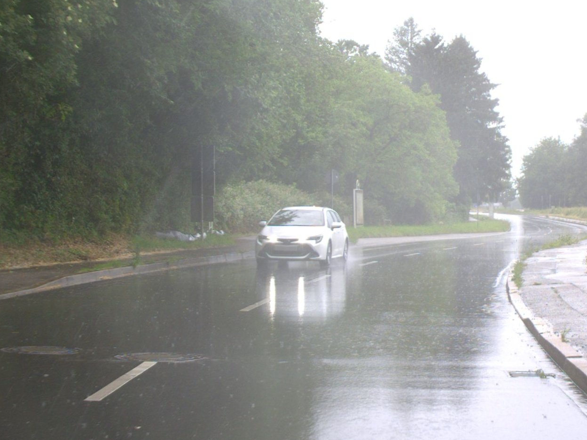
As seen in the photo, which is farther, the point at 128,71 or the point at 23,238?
the point at 128,71

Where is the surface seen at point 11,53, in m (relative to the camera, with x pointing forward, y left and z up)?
(27.41, 4.77, 2.80)

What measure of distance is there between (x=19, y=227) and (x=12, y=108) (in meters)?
5.29

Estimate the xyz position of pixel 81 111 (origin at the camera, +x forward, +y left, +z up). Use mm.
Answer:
(32624, 4266, 2174)

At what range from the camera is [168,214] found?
45.5 meters

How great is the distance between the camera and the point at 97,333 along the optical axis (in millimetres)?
38376

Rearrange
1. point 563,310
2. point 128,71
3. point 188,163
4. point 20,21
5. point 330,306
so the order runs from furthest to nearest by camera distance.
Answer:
point 188,163, point 330,306, point 128,71, point 20,21, point 563,310

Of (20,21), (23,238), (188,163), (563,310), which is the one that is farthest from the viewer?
(188,163)

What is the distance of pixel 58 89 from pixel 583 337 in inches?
671

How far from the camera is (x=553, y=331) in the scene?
59.1ft

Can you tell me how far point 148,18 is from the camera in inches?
1298

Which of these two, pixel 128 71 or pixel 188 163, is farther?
pixel 188 163

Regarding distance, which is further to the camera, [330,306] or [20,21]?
[330,306]

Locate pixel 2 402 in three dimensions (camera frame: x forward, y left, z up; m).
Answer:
(30.08, 5.40, -3.37)

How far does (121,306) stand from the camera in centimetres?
3872

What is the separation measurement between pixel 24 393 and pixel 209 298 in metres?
18.1

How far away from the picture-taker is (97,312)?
38.2m

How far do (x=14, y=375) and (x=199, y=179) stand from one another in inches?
707

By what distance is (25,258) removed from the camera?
32.1 m

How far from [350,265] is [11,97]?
1243 centimetres

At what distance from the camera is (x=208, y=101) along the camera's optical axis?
44.3 meters

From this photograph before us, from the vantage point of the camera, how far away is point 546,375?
46.7 feet

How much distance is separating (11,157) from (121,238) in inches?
359
